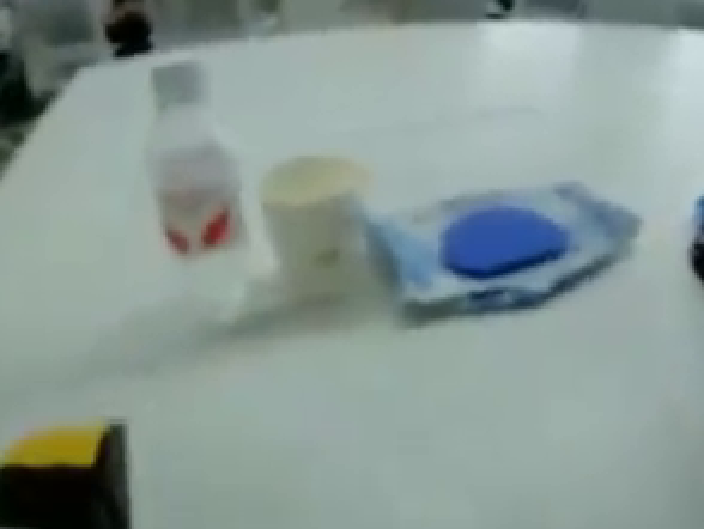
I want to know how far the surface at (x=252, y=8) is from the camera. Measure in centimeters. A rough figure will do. Estimated at 200 cm.
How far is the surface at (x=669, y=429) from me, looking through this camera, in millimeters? Close to 249 mm.
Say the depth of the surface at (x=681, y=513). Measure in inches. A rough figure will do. About 8 in.
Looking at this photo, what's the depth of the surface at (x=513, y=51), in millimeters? About 928 mm.
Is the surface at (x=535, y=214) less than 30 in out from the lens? yes
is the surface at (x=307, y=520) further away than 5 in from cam yes
